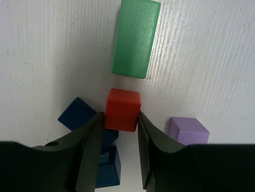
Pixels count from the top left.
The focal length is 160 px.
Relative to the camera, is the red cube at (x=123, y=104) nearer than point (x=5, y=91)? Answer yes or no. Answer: Yes.
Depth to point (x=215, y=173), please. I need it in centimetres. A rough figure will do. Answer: 3 cm.
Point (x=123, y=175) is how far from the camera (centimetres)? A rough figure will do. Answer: 20 cm.
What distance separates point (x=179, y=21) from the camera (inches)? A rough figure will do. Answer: 6 in.
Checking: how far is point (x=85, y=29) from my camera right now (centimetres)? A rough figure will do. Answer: 15 cm.
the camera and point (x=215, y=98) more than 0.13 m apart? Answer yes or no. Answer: Yes.
